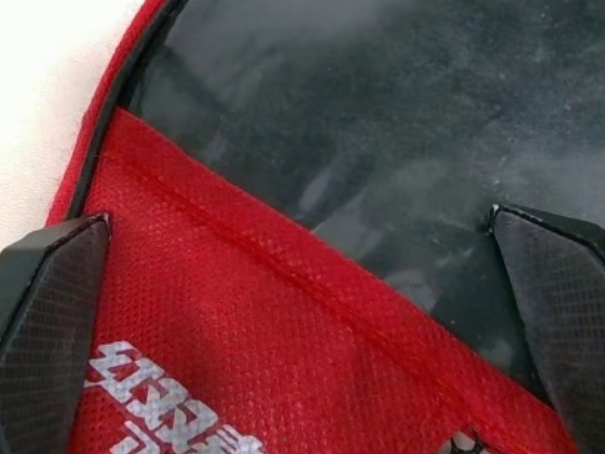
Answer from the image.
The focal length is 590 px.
(1) what is distance of the red logo panel seen at <259, 376> to the camera
(in mm) Just the number.
Solution: 95
(2) Given 200mm, is point <571, 138> nearer the camera than that? Return a boolean.
Solution: True
(3) Between point <493, 15> and point <558, 331>, which is at greater depth?
Solution: point <493, 15>
(4) Is point <9, 110> less than 60mm away from where the picture was taken? Return a boolean.
Solution: False
(5) Does point <27, 436> lie farther from the camera than point <485, 324>? Return a boolean.
Solution: False
